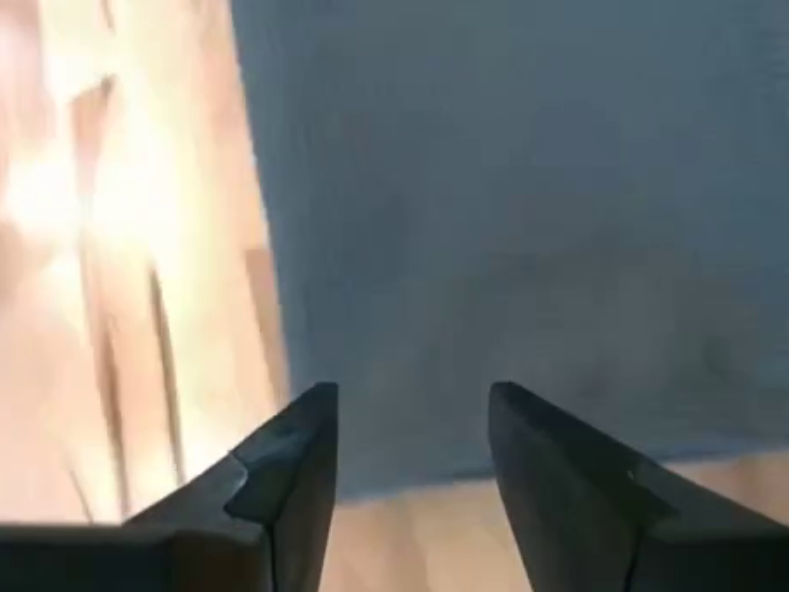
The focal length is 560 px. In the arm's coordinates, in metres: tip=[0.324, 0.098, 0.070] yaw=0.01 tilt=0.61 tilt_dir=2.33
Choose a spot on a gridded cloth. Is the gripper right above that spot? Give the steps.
Gridded cloth: pixel (590, 218)
Spot straight below the gripper: (505, 388)
Gap right in the picture ≈ 0.026 m
Gap up in the picture ≈ 0.051 m
Picture right, in the arm's axes = (cos(yaw), sin(yaw)) = (cos(0.01), sin(0.01)) = (1.000, 0.010)
Picture up, in the arm's axes = (-sin(yaw), cos(yaw)) = (-0.010, 1.000)
Move = gap right × picture right + gap up × picture up = 0.026 × (1.000, 0.010) + 0.051 × (-0.010, 1.000) = (0.025, 0.051) m
Target = tip + move = (0.324, 0.098) + (0.025, 0.051) = (0.349, 0.149) m
Distance to move = √(0.025² + 0.051²) = 0.057 m
Lined up (within 0.02 m)? 0.057 ≥ 0.02, so no
